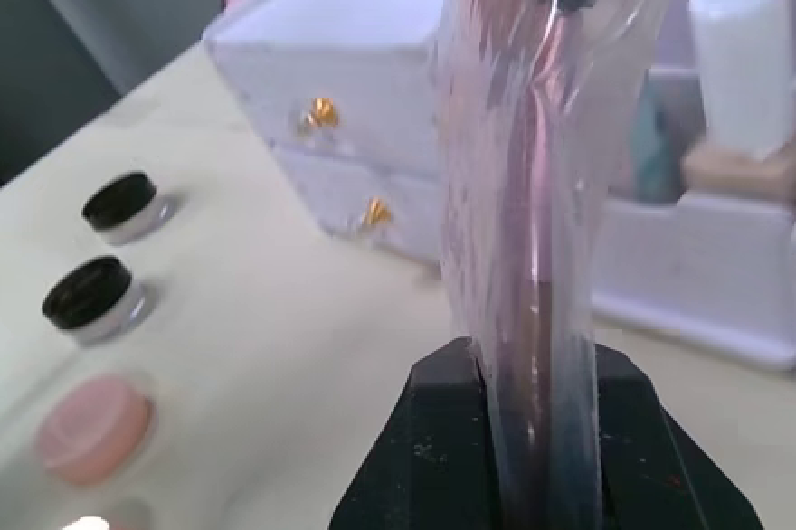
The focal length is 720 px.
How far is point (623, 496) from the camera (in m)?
0.062
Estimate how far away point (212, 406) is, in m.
0.337
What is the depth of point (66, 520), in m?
0.315
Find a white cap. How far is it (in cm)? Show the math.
Pixel: (740, 11)
Endpoints: (699, 67), (795, 59)
Size in pixels = sqrt((795 - 699)^2 + (67 - 59)^2) = 96 px
Physical size ≈ 2.5 cm
Distance from the camera = focal length * physical size / size in pixels = 720 * 2.5 / 96 = 18.8 cm
